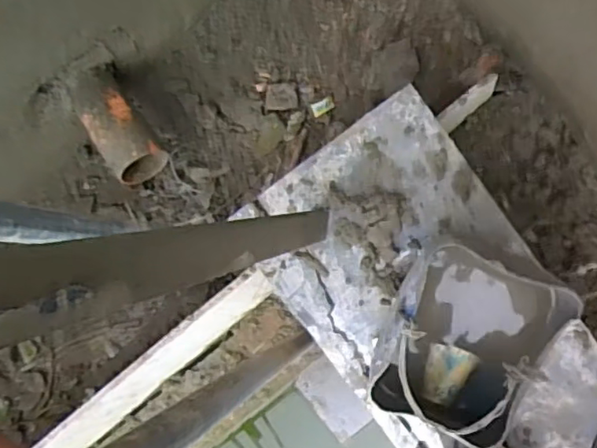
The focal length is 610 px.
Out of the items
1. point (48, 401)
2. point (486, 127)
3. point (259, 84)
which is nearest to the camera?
point (486, 127)

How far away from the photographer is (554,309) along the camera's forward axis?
0.925 m

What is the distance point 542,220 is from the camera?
1.264 metres

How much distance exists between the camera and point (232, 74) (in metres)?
1.449

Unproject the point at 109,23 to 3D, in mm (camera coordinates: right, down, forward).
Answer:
(-360, -387, 1276)

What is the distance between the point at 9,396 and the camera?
1.567 m

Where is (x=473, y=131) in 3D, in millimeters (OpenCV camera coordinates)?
(358, -187, 1233)

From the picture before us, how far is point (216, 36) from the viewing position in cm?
145.1

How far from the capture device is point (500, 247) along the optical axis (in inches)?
40.50

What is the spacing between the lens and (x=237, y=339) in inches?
57.15

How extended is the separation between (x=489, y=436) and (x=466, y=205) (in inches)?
15.62

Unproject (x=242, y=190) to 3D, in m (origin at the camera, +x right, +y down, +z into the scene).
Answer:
(-0.123, -0.074, 1.440)

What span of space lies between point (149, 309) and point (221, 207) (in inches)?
13.29

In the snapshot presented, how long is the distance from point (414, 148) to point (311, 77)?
0.393 metres

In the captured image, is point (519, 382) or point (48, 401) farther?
point (48, 401)

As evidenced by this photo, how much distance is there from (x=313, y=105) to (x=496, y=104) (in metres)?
0.393

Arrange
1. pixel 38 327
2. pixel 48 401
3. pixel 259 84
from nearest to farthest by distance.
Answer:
pixel 38 327 → pixel 259 84 → pixel 48 401

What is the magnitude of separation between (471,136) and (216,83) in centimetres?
60.2

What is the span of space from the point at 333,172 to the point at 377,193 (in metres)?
0.085

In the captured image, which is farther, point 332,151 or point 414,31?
point 414,31

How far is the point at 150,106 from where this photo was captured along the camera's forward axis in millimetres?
1512

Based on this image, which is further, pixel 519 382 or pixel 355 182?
pixel 355 182

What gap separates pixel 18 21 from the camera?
3.659ft
